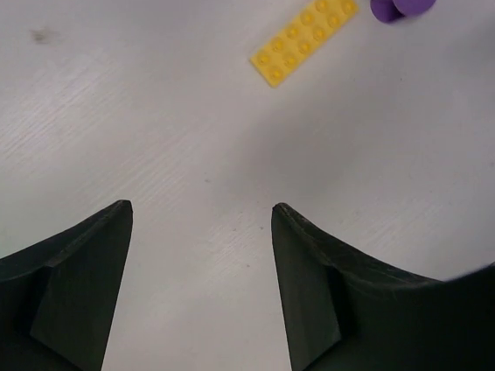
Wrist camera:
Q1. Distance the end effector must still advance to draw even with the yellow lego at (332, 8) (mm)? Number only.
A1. 201

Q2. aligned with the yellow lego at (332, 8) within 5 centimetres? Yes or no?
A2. no

